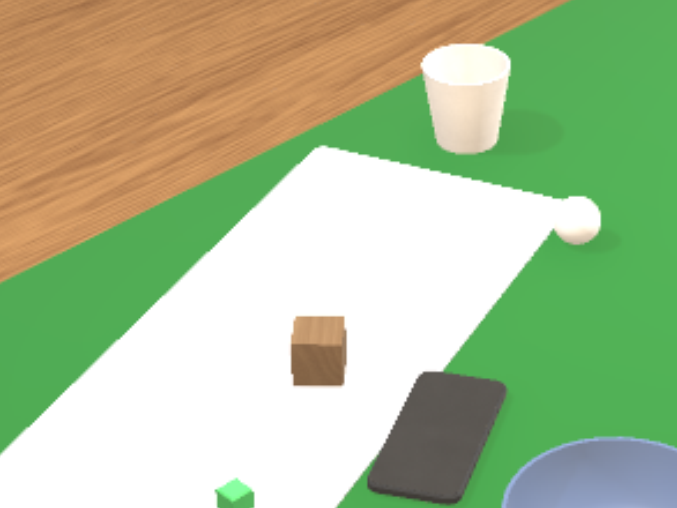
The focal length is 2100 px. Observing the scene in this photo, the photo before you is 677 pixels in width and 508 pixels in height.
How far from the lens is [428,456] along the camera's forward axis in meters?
1.50

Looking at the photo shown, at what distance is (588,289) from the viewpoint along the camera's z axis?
5.521ft

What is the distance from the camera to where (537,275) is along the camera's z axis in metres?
1.70

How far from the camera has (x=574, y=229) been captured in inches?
67.57

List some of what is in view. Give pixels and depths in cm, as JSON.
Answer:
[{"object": "block", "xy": [317, 349], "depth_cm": 156.9}, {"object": "cup", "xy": [465, 95], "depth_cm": 182.9}]

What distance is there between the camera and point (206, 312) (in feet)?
5.50

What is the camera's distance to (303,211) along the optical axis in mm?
1798

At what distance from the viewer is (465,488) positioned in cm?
147.3
